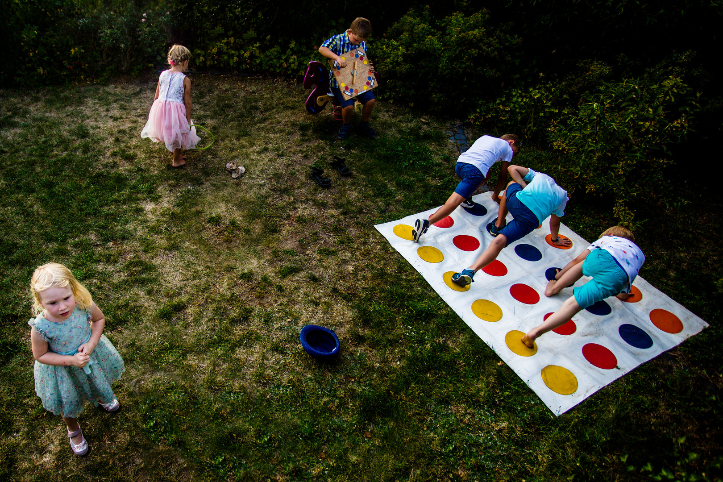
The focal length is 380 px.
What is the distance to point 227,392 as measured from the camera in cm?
270

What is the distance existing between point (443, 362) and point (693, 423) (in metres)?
1.88

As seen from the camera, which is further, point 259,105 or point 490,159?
point 259,105

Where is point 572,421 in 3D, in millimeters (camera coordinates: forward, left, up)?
(2723, -1533, -1306)

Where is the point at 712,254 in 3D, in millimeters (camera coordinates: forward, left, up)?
(4410, -4130, -160)

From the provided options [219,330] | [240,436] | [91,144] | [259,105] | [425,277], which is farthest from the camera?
[259,105]

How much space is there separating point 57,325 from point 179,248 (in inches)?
68.1

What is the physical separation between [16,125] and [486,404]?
6593mm

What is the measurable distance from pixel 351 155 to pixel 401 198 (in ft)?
3.53

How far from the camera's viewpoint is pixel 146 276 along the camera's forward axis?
342 centimetres

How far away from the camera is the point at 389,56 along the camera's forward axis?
624cm

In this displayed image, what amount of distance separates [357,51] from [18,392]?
4.94 metres

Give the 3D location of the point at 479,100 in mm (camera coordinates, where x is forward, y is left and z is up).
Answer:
(6051, -1910, 2263)

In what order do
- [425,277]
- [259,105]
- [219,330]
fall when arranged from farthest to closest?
[259,105] > [425,277] > [219,330]

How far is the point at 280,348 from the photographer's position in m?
3.00

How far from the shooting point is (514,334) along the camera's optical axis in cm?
330

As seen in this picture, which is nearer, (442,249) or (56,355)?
(56,355)

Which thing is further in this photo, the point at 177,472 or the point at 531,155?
the point at 531,155

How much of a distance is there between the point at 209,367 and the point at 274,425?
0.69 m

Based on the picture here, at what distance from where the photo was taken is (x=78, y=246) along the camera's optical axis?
3.60 metres

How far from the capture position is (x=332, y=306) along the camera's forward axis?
3354mm

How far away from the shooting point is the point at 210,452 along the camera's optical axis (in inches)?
93.9

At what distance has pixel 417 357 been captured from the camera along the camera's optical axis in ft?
9.97
